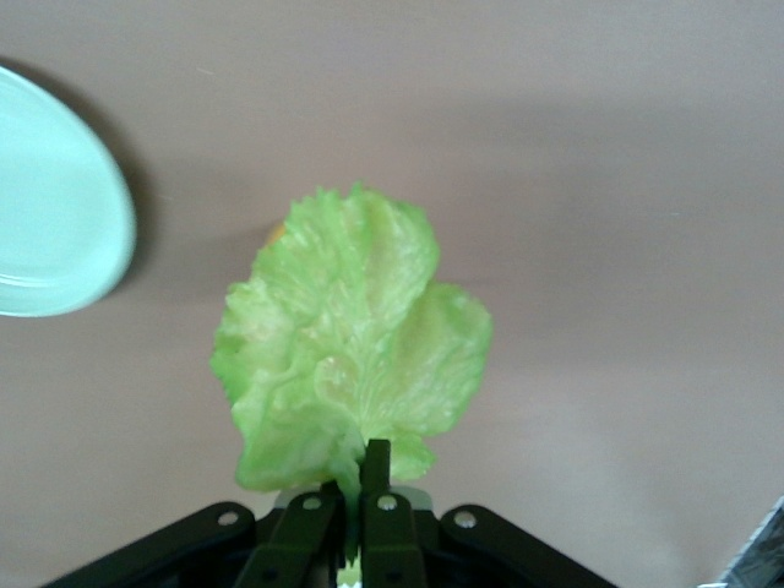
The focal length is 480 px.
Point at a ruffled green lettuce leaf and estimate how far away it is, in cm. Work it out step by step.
Position in the image: (349, 355)
Edge pixels: (313, 485), (391, 199)
Size in pixels = √((391 - 313)² + (485 - 199)²) = 296 px
Real size ≈ 8.4 cm
Depth = focal length · real size / size in pixels = 480 · 8.4 / 296 = 13.6 cm
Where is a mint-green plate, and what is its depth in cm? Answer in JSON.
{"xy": [55, 208], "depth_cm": 36.5}
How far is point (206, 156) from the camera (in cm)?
36.2
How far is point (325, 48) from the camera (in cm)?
33.3
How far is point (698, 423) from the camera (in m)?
0.59
